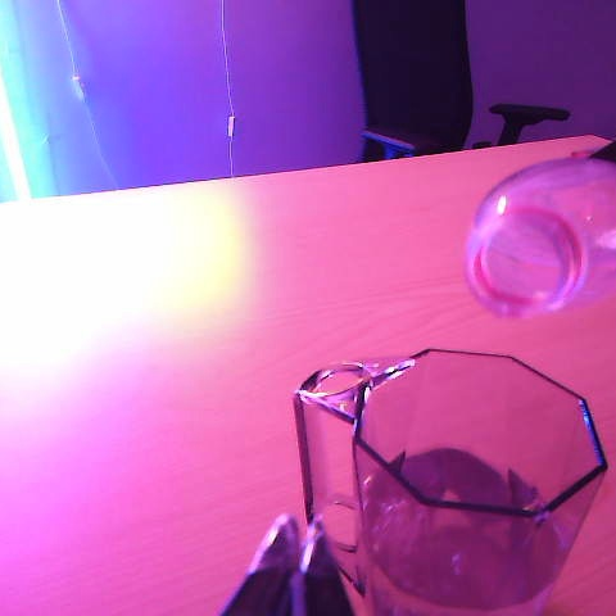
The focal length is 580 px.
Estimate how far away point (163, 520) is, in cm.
27.9
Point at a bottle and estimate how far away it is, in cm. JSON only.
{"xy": [571, 227], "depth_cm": 16.5}
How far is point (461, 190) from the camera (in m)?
0.715
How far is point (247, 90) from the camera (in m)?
1.829
